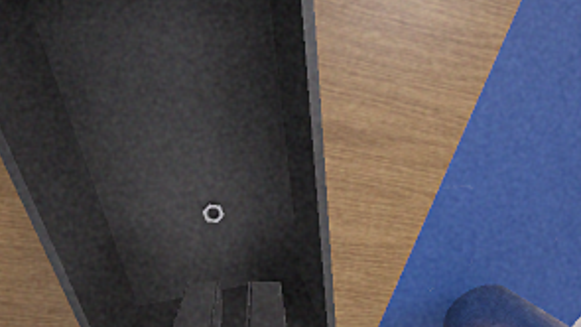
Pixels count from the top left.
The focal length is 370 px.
(1) How do I reposition the tool tip sideways and up or down so it's aimed at the bin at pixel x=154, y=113? Reply in plain English.
Solution: For a straight-on approach to the bin, shift the end effector 4.2 centimeters left and 4.0 centimeters up.
(2) pointing at the spot at pixel x=201, y=105: required horizontal and vertical move
Reply in plain English.
Solution: To center the spot at pixel x=201, y=105 on the tool axis, the gripper moves 2.1 centimeters left and 4.3 centimeters up.
(3) image from the wrist: is it up or down to get on the spot at pixel x=467, y=4
Reply in plain English.
Solution: In my own camera frame, to point at the spot at pixel x=467, y=4 I have to go up.
(4) Looking at this photo, what's the depth of the nut? Reply in plain English.
Solution: The nut sits 19.3 centimeters from the camera.
